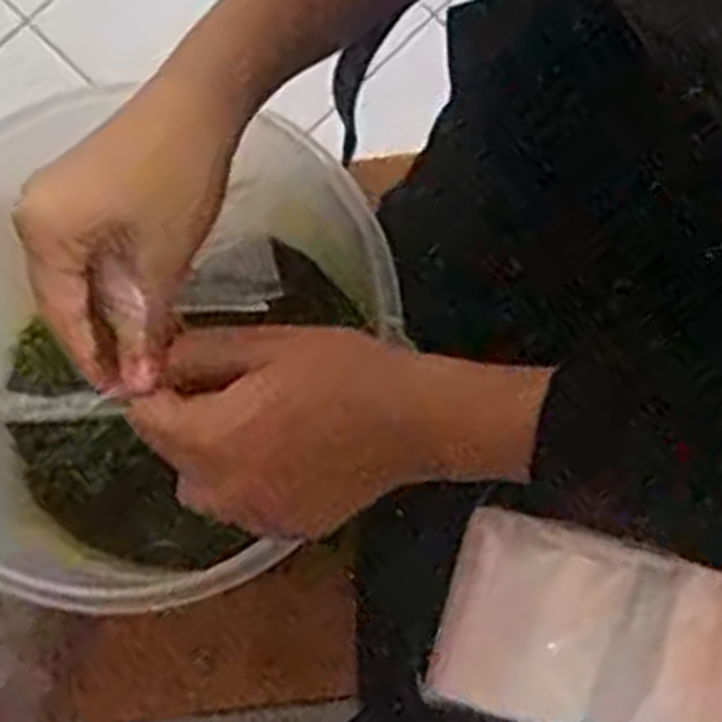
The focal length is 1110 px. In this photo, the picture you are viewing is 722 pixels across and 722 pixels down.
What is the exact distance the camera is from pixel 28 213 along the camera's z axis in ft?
1.243

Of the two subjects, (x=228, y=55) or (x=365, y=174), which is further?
(x=365, y=174)

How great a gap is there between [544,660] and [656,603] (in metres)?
0.050

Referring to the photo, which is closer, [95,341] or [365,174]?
[95,341]

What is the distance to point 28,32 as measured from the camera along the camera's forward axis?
3.810ft

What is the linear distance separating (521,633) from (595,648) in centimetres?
2.9

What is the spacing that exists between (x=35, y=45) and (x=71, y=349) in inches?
33.39

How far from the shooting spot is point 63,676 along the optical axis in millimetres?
567

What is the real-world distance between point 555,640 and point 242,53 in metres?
0.243

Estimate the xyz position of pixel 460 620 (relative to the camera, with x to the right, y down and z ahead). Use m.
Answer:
(0.038, 0.099, 0.421)

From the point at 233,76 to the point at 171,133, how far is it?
30 mm

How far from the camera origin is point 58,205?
37.8cm

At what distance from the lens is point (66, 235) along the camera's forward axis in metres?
0.375

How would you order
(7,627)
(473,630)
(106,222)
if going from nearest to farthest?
(106,222) < (473,630) < (7,627)

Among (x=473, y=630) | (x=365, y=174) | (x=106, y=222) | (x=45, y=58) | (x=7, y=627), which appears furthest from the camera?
(x=45, y=58)

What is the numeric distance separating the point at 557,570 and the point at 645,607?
37mm

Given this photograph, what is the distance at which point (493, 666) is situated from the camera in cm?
41.3

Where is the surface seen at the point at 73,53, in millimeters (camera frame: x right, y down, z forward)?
(-293, -316, 1175)

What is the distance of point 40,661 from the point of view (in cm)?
55.6

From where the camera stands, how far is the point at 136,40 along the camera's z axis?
1190 mm

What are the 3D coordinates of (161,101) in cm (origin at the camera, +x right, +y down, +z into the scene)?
(-6.7, -8.8, 38.6)

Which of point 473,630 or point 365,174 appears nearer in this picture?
point 473,630

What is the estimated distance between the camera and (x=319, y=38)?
40.6cm
